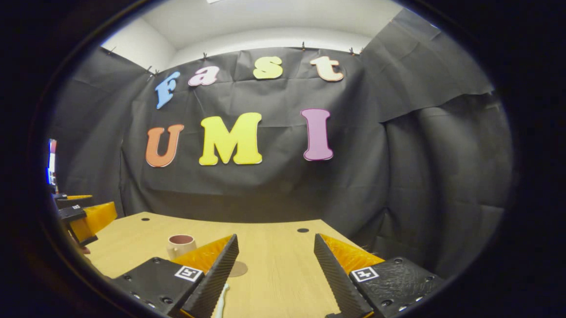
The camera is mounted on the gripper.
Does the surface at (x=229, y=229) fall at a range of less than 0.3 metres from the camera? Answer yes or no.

no

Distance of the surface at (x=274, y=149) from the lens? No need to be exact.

about 81 centimetres

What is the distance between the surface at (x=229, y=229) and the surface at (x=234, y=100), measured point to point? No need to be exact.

about 83 centimetres

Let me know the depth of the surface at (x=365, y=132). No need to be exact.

about 83 centimetres

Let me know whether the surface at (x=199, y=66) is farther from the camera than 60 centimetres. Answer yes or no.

yes

